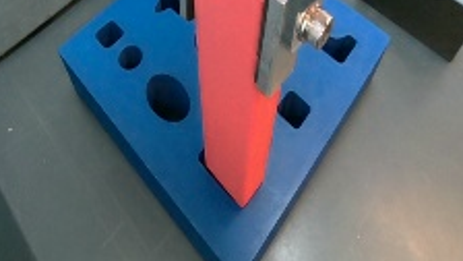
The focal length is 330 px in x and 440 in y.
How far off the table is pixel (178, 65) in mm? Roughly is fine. 49
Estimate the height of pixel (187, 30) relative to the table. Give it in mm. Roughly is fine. 49
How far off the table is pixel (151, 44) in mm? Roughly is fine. 50
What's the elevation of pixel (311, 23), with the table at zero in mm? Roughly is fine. 195
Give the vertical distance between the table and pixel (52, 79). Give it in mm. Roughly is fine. 0
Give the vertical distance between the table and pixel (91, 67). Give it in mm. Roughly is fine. 50
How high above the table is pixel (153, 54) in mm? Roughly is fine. 50
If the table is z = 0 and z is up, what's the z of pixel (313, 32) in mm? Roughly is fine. 194
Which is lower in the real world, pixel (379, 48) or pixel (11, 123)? pixel (11, 123)
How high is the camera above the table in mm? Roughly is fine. 275
